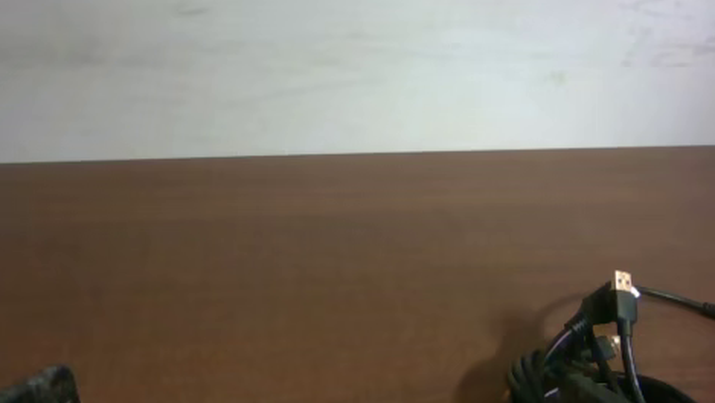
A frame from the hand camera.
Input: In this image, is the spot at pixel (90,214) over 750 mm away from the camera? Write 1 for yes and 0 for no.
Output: 0
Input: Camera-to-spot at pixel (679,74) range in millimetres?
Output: That's 683 mm.
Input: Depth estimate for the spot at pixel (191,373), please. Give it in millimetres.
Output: Depth: 308 mm.
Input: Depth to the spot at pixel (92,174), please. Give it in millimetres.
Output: Its depth is about 550 mm.
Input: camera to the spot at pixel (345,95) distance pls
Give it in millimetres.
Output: Maybe 609 mm.
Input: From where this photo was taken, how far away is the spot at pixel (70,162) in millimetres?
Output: Its depth is about 575 mm.
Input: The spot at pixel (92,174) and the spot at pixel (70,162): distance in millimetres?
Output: Estimated: 50 mm.
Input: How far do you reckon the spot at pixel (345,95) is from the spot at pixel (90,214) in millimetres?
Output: That's roughly 317 mm.
